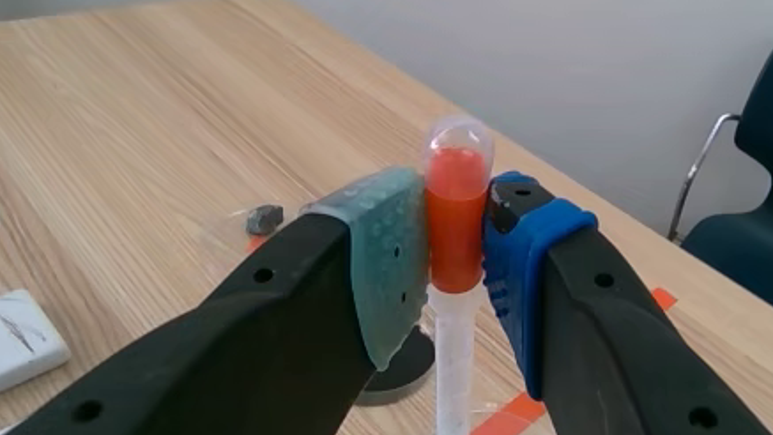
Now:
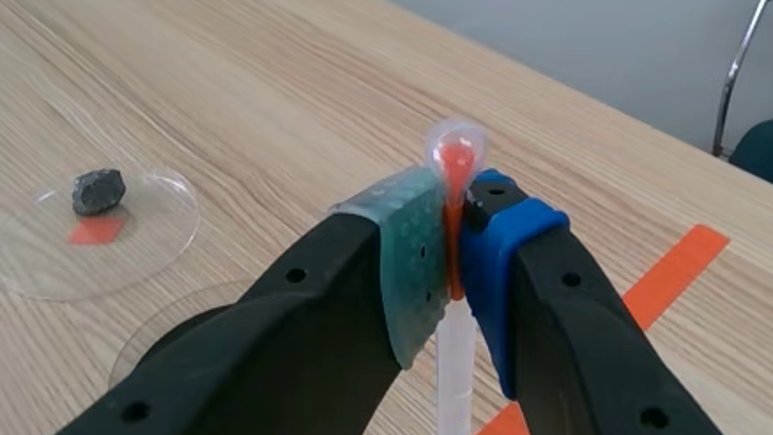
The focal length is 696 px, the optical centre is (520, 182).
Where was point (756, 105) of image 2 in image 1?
[708, 201]
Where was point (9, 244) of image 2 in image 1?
[208, 248]
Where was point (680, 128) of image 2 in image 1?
[642, 214]
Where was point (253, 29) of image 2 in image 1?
[347, 108]
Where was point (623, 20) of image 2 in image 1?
[607, 118]
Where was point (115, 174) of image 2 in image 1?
[280, 209]
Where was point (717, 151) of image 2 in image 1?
[672, 235]
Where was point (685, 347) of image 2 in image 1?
hidden
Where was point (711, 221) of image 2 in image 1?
[668, 287]
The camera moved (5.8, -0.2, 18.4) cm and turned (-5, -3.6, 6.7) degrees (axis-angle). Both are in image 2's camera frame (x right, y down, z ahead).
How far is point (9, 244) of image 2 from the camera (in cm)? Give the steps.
Same point in image 1: (208, 248)
Lens distortion: too large to triangulate
Depth by eye ≈ 33.0 cm
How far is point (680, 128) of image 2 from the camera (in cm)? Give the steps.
Same point in image 1: (642, 214)
Lens distortion: small
With the camera's turn undone = (642, 214) rotated by (5, 3.6, -6.7) degrees = (687, 136)
Shift in y = 136 − 128 = 8 px, too small to triangulate
Depth by eye ≈ 108.5 cm
